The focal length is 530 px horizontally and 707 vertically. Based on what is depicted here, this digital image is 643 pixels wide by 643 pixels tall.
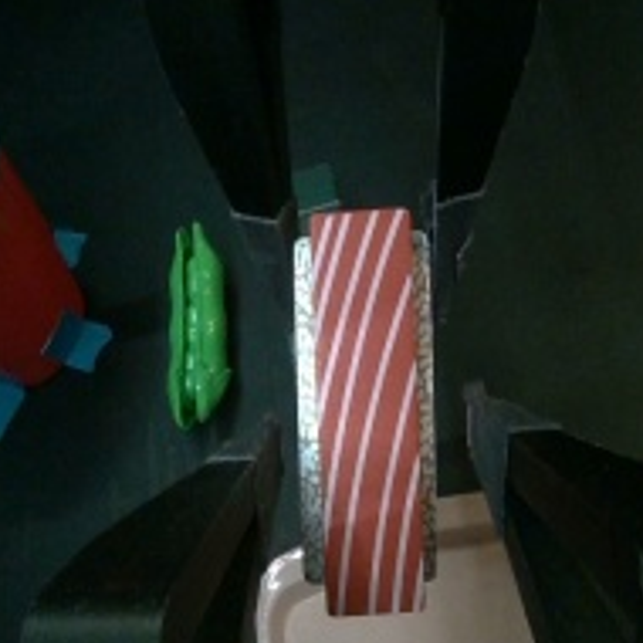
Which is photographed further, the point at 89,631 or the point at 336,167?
the point at 336,167

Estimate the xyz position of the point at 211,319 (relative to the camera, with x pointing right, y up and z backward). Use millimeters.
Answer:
(-63, 0, -313)

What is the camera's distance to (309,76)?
0.390 m

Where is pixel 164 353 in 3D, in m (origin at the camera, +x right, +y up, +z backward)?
(-0.097, -0.015, -0.337)

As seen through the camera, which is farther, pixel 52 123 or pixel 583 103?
pixel 52 123

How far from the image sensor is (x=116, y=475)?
31.6 centimetres

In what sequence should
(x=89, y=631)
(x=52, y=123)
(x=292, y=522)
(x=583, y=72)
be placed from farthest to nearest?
(x=52, y=123) → (x=583, y=72) → (x=292, y=522) → (x=89, y=631)

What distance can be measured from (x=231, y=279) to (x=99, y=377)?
93mm

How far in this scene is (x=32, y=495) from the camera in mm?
322

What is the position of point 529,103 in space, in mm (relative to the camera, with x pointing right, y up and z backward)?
(140, 110, -349)

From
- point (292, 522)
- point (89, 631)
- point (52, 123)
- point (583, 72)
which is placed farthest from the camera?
point (52, 123)

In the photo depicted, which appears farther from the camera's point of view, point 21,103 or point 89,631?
point 21,103

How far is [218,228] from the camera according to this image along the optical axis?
360 mm

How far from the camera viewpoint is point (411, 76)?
374 mm

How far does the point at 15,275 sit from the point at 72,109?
0.170 metres

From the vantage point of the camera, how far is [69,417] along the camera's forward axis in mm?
334

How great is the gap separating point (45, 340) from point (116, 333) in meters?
0.040

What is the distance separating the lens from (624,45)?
35.1cm

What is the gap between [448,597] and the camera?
0.851 feet

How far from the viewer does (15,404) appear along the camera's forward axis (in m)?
0.343

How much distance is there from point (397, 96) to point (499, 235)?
0.108m

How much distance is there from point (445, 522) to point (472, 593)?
3.0cm

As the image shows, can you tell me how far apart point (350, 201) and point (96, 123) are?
0.202 m
